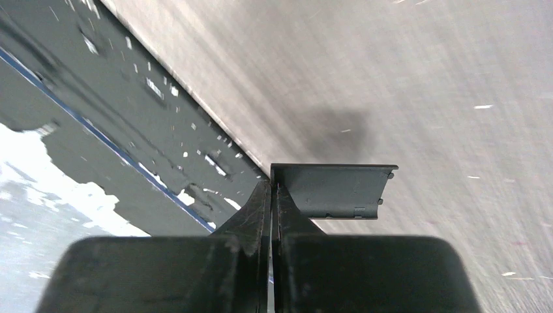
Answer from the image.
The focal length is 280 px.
1. Judge whether the surface at (8, 138) lies more than 42 cm away from the camera. Answer yes or no.
No
2. Judge whether the black rail at pixel (130, 111) lies more than 22 cm away from the camera. Answer yes or no.
No
3. Judge whether the flat black rectangular cover at pixel (332, 190) lies more than 20 cm away from the camera. Answer yes or no.
No
4. Judge whether the surface at (492, 188) lies more than 8 cm away from the camera. Answer yes or no.
Yes
5. Judge whether the surface at (95, 73) lies more than 40 cm away from the camera. Answer yes or no.
No
